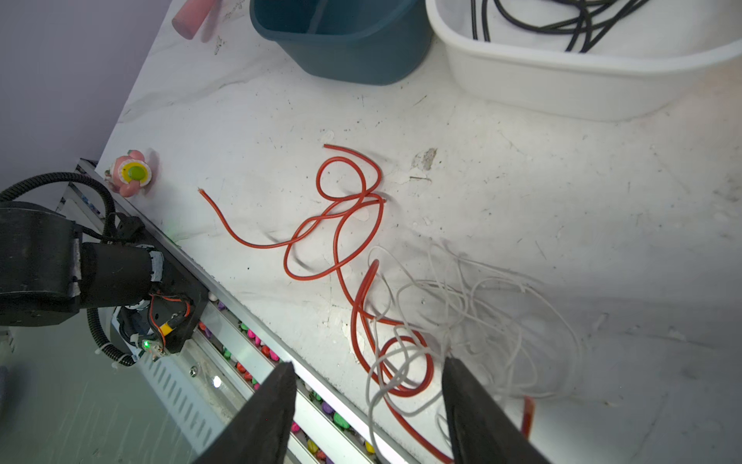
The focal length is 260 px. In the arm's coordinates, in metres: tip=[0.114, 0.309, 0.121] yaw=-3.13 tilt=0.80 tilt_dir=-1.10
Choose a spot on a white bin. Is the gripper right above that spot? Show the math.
White bin: pixel (661, 47)
Going straight down, the gripper lands at: (424, 332)
Offset right in the image ≈ 0.157 m
Offset up in the image ≈ 0.164 m
Image right, in the arm's axes = (cos(yaw), sin(yaw)) = (cos(-3.13), sin(-3.13)) = (-1.000, -0.012)
Image up, in the arm's axes = (-sin(yaw), cos(yaw)) = (0.012, -1.000)
Move = offset right × image right + offset up × image up = 0.157 × (-1.000, -0.012) + 0.164 × (0.012, -1.000) = (-0.155, -0.166) m
Goal = tip + move = (0.114, 0.309) + (-0.155, -0.166) = (-0.041, 0.143) m
Length of the move = √((-0.155)² + (-0.166)²) = 0.227 m
Lined up (within 0.02 m)? 0.227 ≥ 0.02, so no
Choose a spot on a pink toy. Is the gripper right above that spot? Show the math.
Pink toy: pixel (130, 173)
Going straight down, the gripper lands at: (424, 332)
Offset right in the image ≈ -0.349 m
Offset up in the image ≈ 0.162 m
Image right, in the arm's axes = (cos(yaw), sin(yaw)) = (cos(-3.13), sin(-3.13)) = (-1.000, -0.012)
Image up, in the arm's axes = (-sin(yaw), cos(yaw)) = (0.012, -1.000)
Move = offset right × image right + offset up × image up = -0.349 × (-1.000, -0.012) + 0.162 × (0.012, -1.000) = (0.351, -0.158) m
Goal = tip + move = (0.114, 0.309) + (0.351, -0.158) = (0.465, 0.151) m
Length of the move = √(0.351² + (-0.158)²) = 0.385 m
Lined up (within 0.02 m)? 0.385 ≥ 0.02, so no
